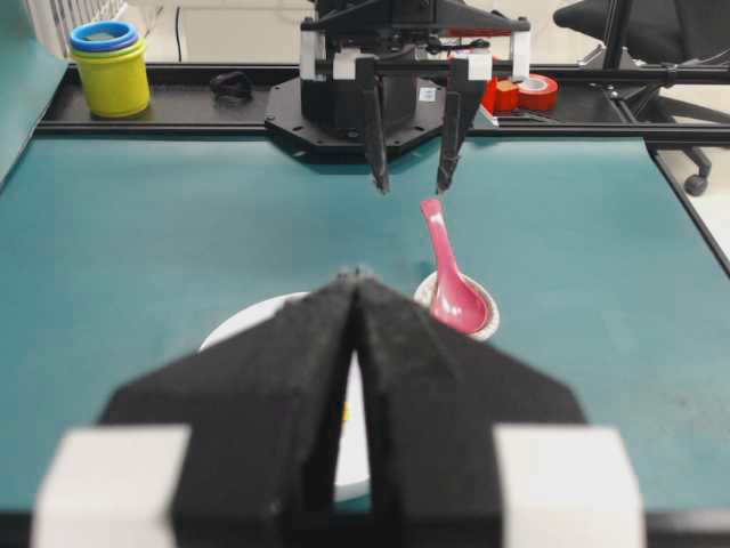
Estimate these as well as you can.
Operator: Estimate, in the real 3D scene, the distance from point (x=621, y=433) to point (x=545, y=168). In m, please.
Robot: 0.344 m.
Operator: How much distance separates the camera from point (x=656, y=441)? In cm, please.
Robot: 47.0 cm.
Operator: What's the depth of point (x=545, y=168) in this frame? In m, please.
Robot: 0.745 m.
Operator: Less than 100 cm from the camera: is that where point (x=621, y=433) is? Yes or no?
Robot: Yes.
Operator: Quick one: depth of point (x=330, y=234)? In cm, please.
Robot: 65.3 cm.
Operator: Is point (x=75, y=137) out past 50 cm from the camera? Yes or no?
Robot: Yes.
